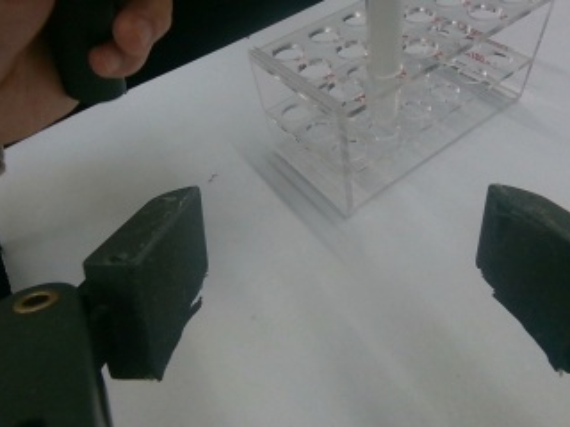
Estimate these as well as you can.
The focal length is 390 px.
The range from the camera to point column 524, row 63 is 9.1 inches.
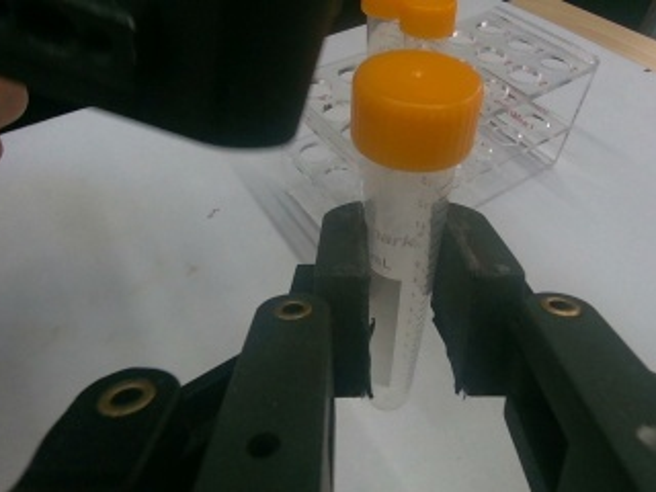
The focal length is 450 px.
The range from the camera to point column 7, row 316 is 9.0 inches.
